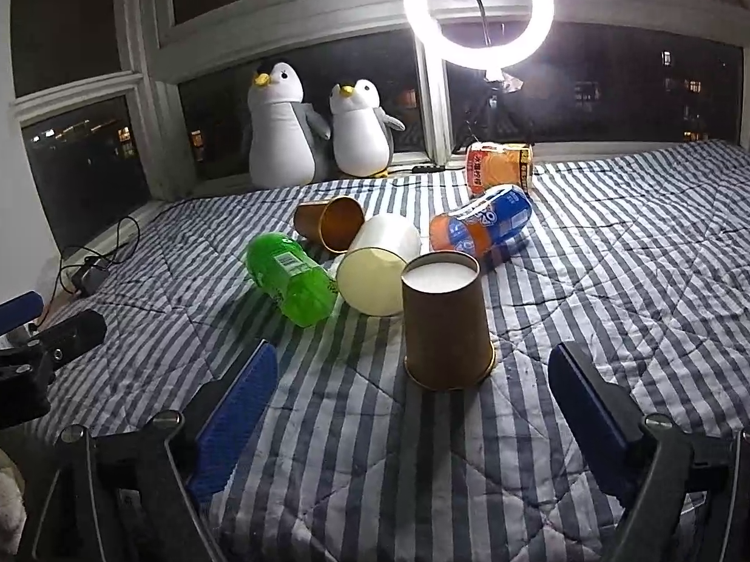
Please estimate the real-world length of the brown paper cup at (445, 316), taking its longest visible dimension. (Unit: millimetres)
104

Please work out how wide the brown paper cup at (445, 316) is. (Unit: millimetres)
58

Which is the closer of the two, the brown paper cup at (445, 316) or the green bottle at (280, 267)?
brown paper cup

